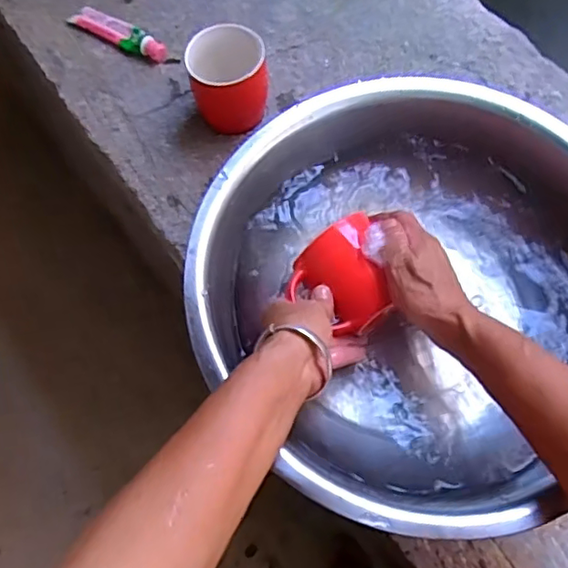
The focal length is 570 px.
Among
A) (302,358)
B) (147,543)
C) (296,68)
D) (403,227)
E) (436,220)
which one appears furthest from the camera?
(296,68)

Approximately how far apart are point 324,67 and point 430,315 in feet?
1.18

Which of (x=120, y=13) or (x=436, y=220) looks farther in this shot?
(x=120, y=13)

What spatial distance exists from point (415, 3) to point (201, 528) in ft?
2.08

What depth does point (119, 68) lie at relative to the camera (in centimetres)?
67.0

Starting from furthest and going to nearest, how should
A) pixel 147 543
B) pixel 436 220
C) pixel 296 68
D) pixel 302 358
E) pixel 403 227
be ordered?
pixel 296 68, pixel 436 220, pixel 403 227, pixel 302 358, pixel 147 543

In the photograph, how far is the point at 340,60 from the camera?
65.7 centimetres

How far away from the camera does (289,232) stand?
0.51 m

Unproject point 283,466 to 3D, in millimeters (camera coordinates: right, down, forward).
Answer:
(0, 122, 383)

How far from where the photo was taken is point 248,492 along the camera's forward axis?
34.1cm

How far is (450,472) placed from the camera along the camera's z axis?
17.23 inches

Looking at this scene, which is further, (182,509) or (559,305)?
(559,305)

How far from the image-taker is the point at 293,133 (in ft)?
1.63

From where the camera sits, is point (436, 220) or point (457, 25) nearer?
point (436, 220)

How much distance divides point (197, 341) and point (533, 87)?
1.576 ft

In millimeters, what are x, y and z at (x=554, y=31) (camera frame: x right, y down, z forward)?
(939, -876, 1989)

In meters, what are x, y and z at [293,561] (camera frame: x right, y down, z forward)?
(0.019, 0.553, 1.144)

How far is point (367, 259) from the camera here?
0.47 meters

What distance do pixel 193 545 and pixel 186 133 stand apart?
1.491ft

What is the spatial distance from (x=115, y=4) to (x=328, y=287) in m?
0.48

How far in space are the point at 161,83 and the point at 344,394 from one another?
0.41 m

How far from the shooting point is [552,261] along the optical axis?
0.49 m

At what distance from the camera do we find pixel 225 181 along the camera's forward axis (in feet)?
1.53
